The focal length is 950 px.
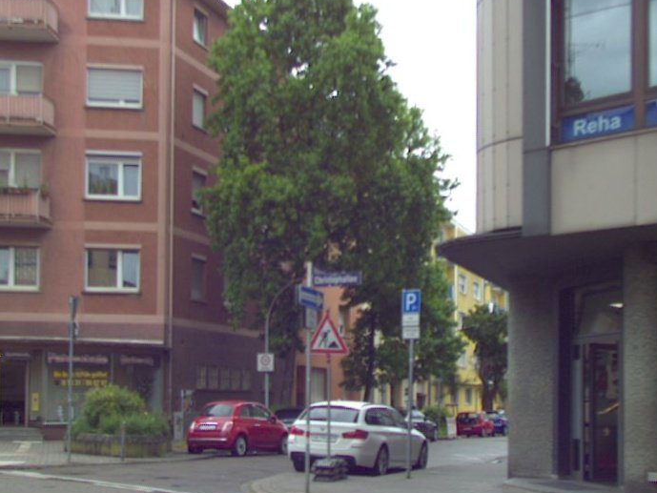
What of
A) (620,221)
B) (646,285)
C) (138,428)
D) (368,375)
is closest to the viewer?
(620,221)

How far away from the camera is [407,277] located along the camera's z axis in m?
35.9

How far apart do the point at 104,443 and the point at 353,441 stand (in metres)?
8.07

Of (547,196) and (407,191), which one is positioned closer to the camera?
(547,196)

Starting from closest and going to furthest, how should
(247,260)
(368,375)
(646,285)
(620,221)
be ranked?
1. (620,221)
2. (646,285)
3. (247,260)
4. (368,375)

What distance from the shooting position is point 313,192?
1270 inches

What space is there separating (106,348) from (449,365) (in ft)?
75.2

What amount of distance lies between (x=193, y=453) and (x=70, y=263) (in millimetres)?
11412

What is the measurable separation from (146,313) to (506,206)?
22785 mm

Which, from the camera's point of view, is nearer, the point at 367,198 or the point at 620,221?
the point at 620,221

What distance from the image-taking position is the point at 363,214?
35589mm

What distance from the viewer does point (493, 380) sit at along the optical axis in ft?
213

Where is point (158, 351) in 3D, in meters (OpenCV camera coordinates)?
(-6.03, 3.60, 33.37)

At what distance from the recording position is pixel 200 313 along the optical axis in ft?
119

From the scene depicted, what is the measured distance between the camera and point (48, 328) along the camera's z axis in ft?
107

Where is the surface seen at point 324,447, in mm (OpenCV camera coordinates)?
(-71, 3759, 18046)

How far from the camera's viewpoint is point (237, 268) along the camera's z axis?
110 ft

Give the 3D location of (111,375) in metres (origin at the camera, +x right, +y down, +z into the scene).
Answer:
(-7.22, 4.11, 30.90)

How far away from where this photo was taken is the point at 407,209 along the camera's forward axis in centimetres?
3248

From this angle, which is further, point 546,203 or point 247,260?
point 247,260

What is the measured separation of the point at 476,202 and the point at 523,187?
94 centimetres

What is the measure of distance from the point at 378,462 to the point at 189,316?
18226 millimetres

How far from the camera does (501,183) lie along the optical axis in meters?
12.8
